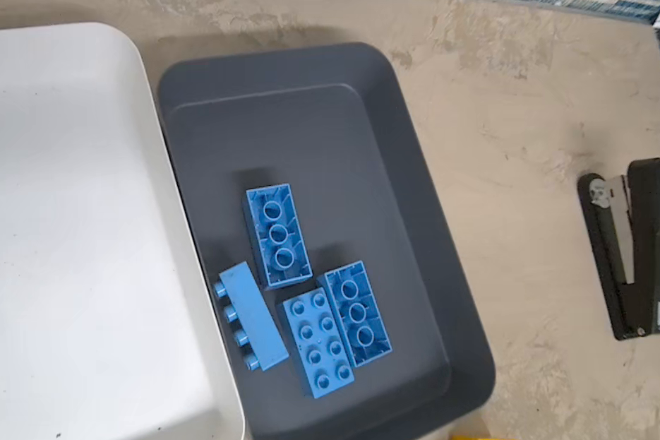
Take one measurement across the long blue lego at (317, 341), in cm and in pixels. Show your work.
True span ≈ 6.3 cm
Edges: (301, 295), (334, 390)
Span in the image = √((334 - 301)² + (390 - 295)²) = 101 px
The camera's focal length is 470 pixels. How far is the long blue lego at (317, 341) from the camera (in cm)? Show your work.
Depth = focal length × true span / span in the image = 470 × 6.3 / 101 = 29.3 cm
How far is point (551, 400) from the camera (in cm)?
40.4
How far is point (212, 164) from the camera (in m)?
0.345
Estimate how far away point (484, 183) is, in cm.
43.2
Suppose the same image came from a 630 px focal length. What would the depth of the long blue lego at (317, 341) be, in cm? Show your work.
Depth = focal length × true span / span in the image = 630 × 6.3 / 101 = 39.3 cm
